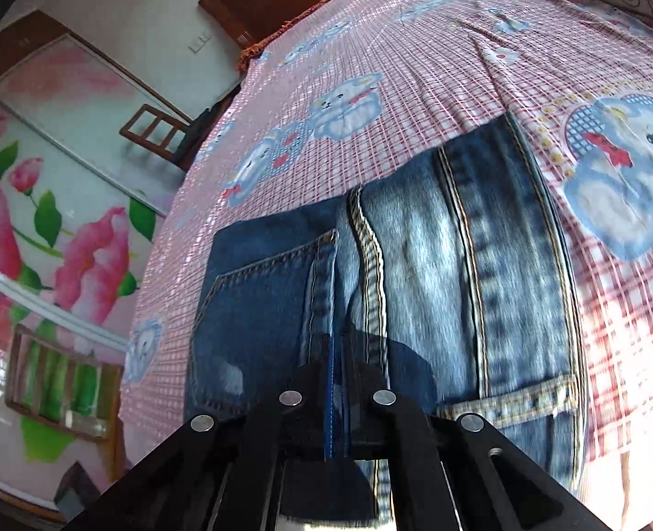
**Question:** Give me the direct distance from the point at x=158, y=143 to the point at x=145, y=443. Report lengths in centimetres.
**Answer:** 161.0

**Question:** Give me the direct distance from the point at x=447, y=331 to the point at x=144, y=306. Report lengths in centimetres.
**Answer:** 52.6

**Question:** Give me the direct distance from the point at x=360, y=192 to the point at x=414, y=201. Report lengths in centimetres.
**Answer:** 3.4

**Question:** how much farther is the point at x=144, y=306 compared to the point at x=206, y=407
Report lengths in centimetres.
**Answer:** 28.5

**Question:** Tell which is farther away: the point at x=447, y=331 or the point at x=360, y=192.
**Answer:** point at x=360, y=192

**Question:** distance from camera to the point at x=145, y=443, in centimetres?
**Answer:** 27.1

